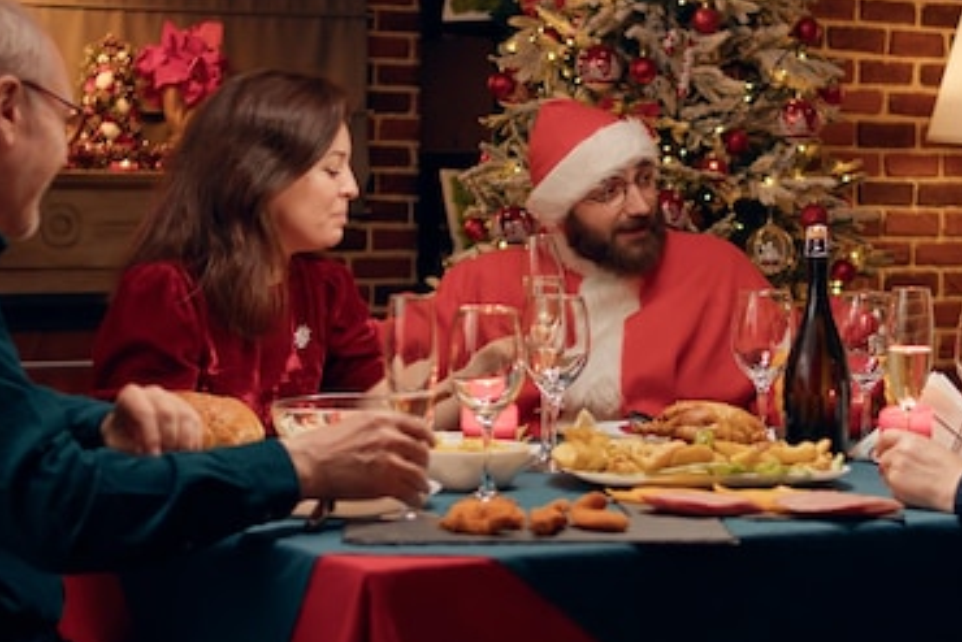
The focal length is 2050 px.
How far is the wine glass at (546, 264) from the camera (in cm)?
413.7
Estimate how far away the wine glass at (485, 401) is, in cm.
255.1
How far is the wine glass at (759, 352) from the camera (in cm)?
285.7
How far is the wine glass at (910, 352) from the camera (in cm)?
279.3
